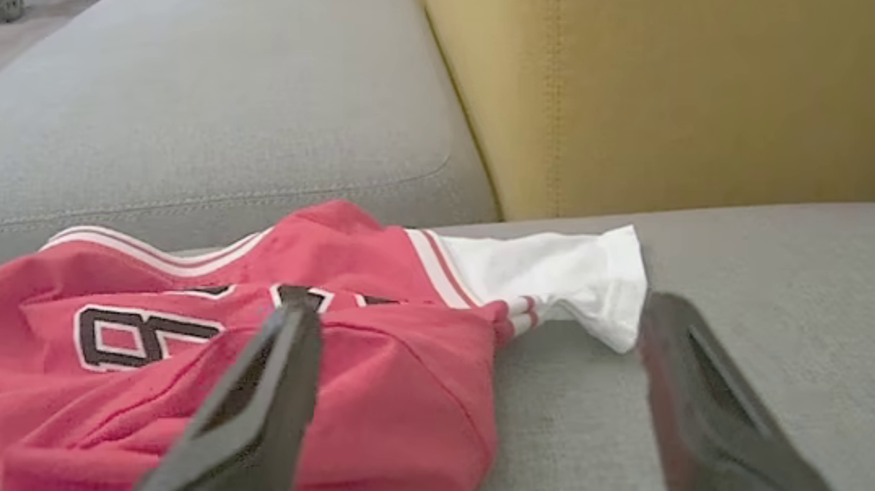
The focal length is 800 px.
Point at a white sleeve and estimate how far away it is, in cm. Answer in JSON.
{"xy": [560, 278], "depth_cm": 37.3}
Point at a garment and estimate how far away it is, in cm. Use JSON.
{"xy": [39, 384], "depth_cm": 26.8}
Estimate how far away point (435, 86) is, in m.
0.83
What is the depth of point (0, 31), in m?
2.85
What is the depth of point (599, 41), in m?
0.55
